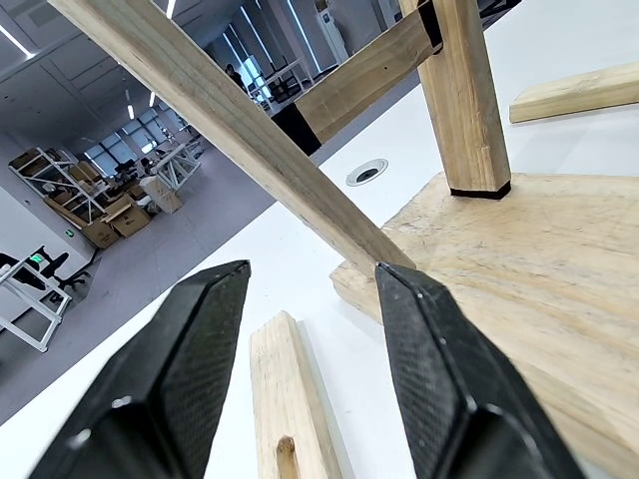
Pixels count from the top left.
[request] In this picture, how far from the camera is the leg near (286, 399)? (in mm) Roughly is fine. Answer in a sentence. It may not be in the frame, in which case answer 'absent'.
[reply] By my estimate, the leg near (286, 399) is 170 mm from the camera.
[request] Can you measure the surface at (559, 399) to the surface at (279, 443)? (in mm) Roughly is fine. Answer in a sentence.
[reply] From the surface at (559, 399) to the surface at (279, 443) it is 122 mm.
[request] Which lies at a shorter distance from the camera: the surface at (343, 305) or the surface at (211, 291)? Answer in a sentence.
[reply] Of the surface at (343, 305) and the surface at (211, 291), the one in front from the camera's view is the surface at (211, 291).
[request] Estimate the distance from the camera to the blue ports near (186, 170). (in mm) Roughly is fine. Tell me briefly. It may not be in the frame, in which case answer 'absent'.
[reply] absent
